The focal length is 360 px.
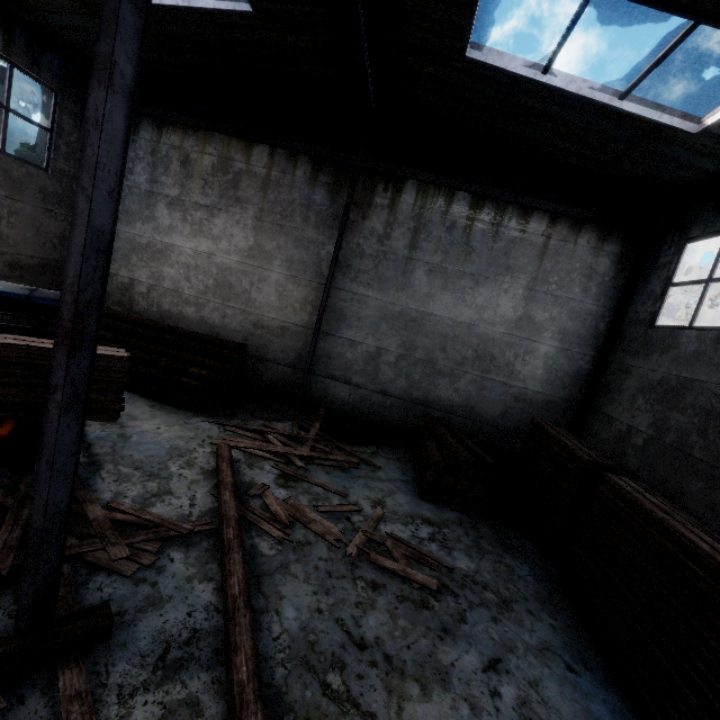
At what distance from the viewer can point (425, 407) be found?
35.0 feet

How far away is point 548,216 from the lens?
31.7 feet

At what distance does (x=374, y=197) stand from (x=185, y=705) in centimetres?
1047

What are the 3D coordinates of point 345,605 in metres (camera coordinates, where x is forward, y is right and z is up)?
(4.40, -0.17, -3.00)

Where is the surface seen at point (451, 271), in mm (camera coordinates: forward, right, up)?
(10117, 2577, 2482)

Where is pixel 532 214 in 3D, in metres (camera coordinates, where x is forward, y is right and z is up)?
(9.70, 4.65, 3.93)

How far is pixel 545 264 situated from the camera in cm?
982

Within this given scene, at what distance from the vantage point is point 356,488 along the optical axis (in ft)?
23.8

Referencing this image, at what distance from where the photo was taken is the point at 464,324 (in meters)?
10.2

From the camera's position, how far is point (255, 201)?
34.5ft

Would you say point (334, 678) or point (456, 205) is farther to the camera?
point (456, 205)

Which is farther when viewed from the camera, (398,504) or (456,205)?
(456,205)

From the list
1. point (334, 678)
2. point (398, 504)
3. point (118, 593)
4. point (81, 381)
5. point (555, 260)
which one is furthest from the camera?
point (555, 260)

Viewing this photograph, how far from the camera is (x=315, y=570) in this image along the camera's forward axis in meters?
4.82

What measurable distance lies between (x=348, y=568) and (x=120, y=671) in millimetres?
2705

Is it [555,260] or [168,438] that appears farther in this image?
[555,260]

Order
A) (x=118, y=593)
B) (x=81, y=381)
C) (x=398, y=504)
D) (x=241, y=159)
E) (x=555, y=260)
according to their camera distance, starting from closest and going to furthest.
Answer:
1. (x=81, y=381)
2. (x=118, y=593)
3. (x=398, y=504)
4. (x=555, y=260)
5. (x=241, y=159)

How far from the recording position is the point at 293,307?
35.3ft

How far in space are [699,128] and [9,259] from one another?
15.6 m

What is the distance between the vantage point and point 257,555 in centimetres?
482

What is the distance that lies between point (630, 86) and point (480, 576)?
8494 millimetres

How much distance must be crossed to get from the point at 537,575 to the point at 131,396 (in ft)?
30.7

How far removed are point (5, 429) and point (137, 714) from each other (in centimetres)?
340
